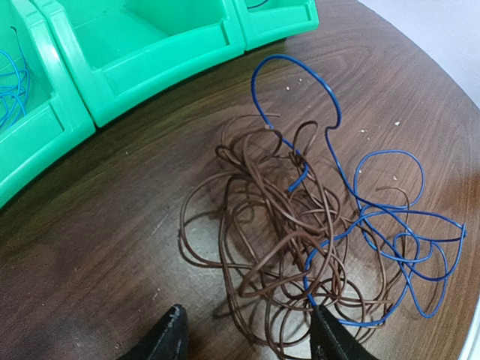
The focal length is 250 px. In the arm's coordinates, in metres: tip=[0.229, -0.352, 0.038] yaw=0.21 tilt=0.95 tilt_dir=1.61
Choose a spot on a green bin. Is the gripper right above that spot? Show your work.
Green bin: pixel (57, 123)
Going straight down, the gripper lands at: (236, 317)
Offset right in the picture ≈ -0.101 m
Offset up in the picture ≈ 0.076 m
Picture right, in the arm's axes = (cos(yaw), sin(yaw)) = (cos(0.21), sin(0.21)) = (0.978, 0.208)
Picture up, in the arm's axes = (-sin(yaw), cos(yaw)) = (-0.208, 0.978)
Move = offset right × picture right + offset up × picture up = -0.101 × (0.978, 0.208) + 0.076 × (-0.208, 0.978) = (-0.115, 0.053) m
New position = tip + move = (0.229, -0.352) + (-0.115, 0.053) = (0.114, -0.299) m
Length of the move = √((-0.115)² + 0.053²) = 0.127 m
Lined up (within 0.02 m)? 0.127 ≥ 0.02, so no
